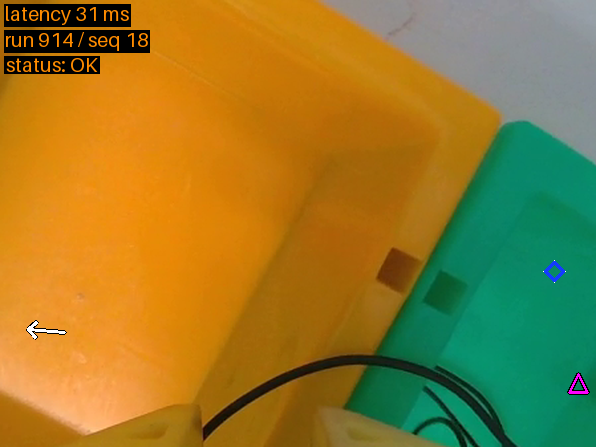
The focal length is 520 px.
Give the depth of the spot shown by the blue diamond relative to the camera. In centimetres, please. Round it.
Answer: 19 cm.
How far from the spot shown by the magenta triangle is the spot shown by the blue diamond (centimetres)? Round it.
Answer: 4 cm.
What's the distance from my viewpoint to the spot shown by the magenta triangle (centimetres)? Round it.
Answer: 19 cm.
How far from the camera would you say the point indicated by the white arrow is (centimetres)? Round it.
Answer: 16 cm.
